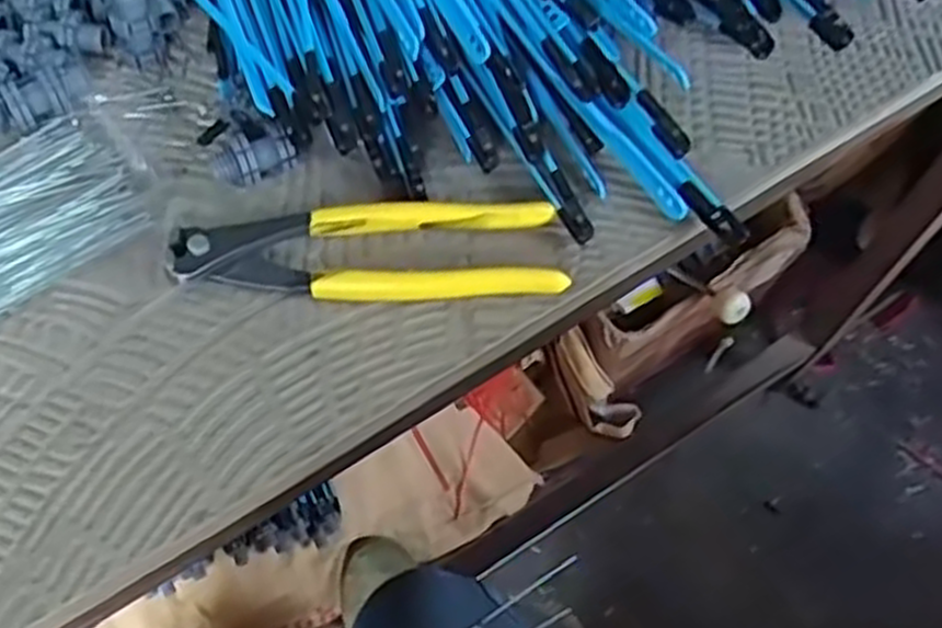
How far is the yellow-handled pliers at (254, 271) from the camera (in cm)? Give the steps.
Edge pixels: (169, 271), (567, 273)
Real size parallel to the image plane ~ 17.0 cm
Apparent size = sqrt((567 - 169)**2 + (273 - 271)**2) = 398 px
Focal length ~ 880 px
Depth = focal length * real size / apparent size = 880 * 17.0 / 398 = 37.6 cm
